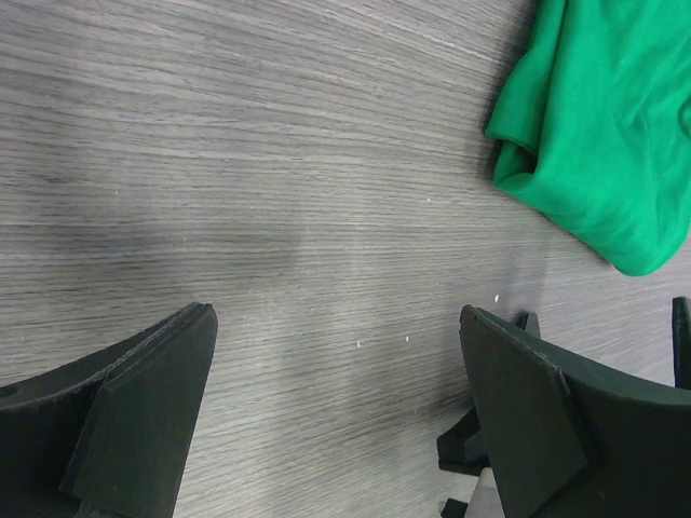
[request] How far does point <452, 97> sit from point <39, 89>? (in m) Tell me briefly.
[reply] distance from point <39, 89> to point <452, 97> is roughly 0.18 m
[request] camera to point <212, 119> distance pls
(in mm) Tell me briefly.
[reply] The camera sees point <212, 119> at a depth of 157 mm.
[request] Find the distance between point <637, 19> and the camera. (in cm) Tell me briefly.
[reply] Looking through the camera, point <637, 19> is about 25 cm away.
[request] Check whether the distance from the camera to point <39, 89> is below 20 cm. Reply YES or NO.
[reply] YES
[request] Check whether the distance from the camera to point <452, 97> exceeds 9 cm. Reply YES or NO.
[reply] YES
